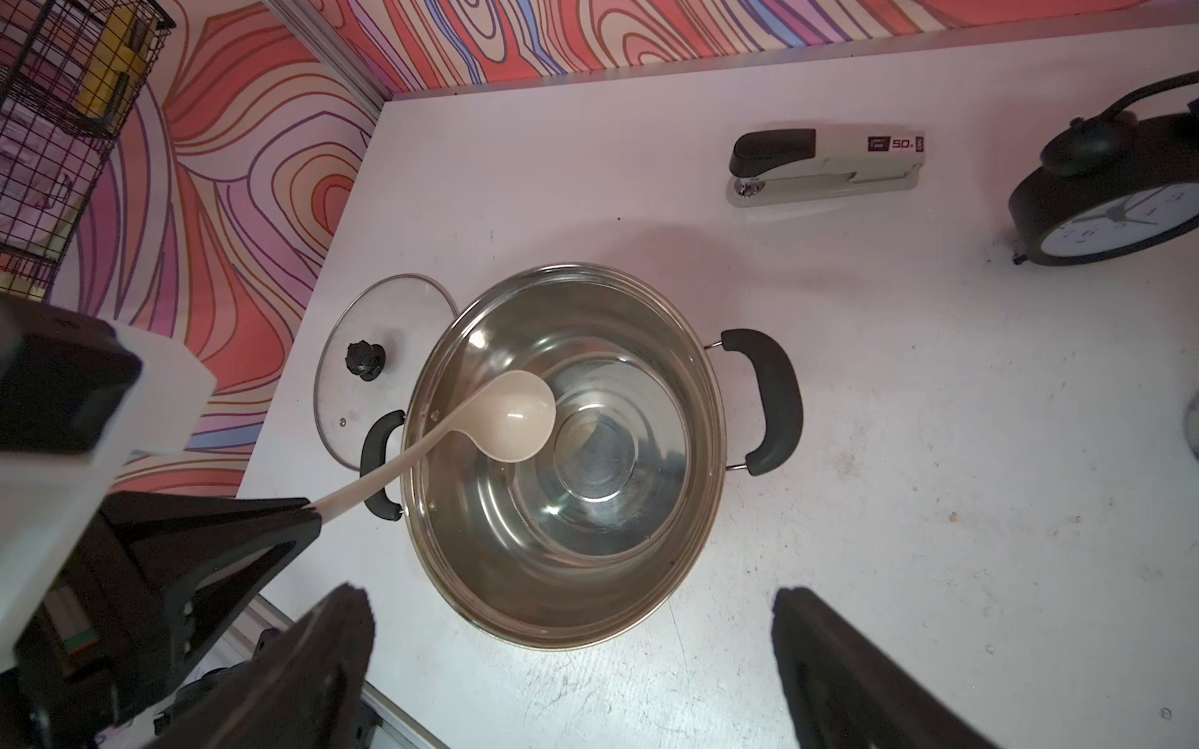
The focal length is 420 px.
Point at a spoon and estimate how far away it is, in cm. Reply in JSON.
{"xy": [506, 417], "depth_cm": 37.7}
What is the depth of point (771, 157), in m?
0.362
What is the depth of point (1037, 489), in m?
0.287
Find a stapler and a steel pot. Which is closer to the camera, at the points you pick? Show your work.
Stapler: at (797, 165), depth ~ 36.2 cm
Steel pot: at (559, 542), depth ~ 40.3 cm
Depths: 36.2 < 40.3
Closer: stapler
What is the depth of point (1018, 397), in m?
0.303
